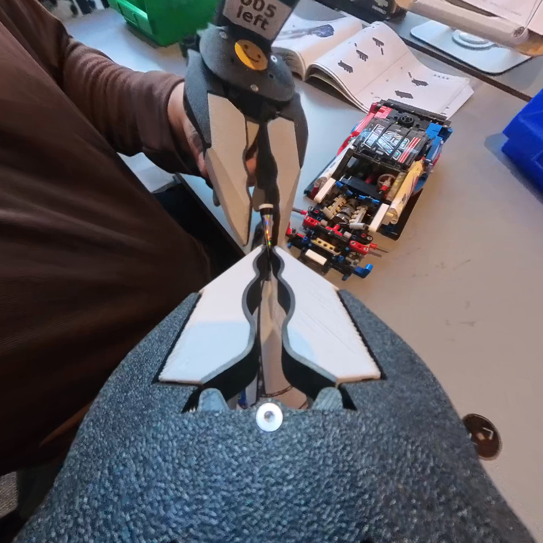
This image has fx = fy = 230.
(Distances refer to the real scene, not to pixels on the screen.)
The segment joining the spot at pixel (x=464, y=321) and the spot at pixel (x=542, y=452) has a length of 12.0 centimeters.
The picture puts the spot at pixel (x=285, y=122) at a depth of 17.5 centimeters.
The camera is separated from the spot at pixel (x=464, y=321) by 25.4 centimeters.
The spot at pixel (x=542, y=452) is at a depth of 20.4 centimeters.
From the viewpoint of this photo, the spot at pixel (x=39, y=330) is 14.5 centimeters away.
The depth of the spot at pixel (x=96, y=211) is 20.5 centimeters.
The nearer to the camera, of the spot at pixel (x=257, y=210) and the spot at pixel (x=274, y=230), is the spot at pixel (x=274, y=230).
